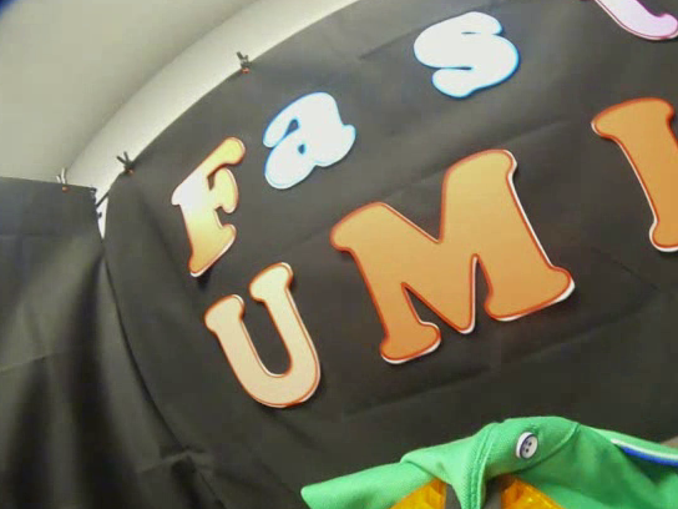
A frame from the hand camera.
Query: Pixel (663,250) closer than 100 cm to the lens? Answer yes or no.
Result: yes
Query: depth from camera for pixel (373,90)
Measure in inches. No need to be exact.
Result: Approximately 35 in.
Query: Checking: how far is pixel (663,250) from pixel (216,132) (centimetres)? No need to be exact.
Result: That's roughly 123 cm.
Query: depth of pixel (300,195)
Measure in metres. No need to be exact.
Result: 0.94 m.
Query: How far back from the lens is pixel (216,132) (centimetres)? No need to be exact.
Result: It's 121 cm away.
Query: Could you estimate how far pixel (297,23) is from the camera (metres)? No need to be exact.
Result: Approximately 1.22 m.
